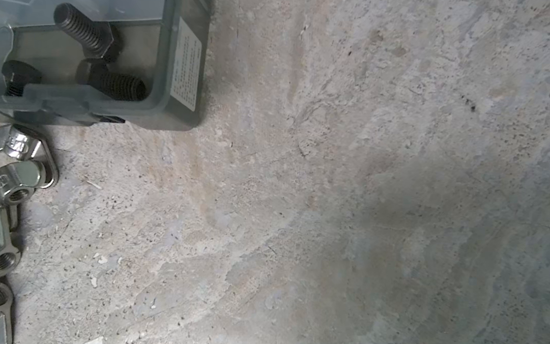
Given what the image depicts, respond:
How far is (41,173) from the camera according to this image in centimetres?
19.5

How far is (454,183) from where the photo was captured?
160 mm

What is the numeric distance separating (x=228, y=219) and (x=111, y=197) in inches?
2.94

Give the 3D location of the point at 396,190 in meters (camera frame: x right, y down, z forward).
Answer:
(0.056, 0.008, 0.164)

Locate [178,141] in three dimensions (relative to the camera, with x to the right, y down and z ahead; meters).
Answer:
(-0.055, -0.016, 0.193)

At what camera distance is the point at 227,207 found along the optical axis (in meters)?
0.180

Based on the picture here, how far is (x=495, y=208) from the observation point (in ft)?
0.508

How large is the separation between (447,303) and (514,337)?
2.7 cm

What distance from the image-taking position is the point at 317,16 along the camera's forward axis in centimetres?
18.6

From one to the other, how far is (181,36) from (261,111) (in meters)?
0.053

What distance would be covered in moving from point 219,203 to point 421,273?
0.102m

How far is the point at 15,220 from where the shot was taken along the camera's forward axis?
0.205 m

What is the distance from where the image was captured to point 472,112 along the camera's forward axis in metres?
0.163

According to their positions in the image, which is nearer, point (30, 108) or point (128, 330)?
point (30, 108)

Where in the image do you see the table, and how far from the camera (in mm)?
(439,150), 163 mm

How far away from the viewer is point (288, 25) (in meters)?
0.189

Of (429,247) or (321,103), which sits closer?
(429,247)
